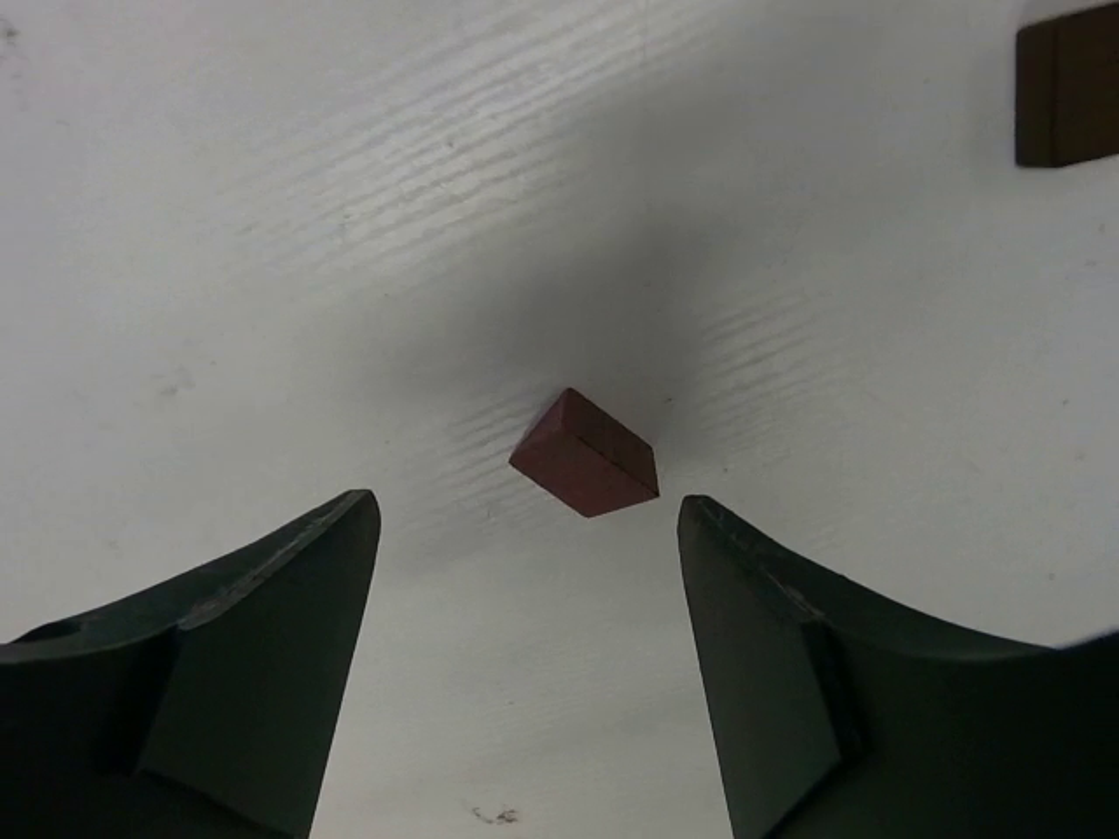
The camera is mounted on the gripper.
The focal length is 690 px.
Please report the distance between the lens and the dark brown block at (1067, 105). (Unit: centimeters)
14.0 cm
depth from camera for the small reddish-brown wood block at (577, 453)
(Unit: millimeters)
172 mm
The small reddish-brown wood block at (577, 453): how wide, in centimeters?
3.5 cm
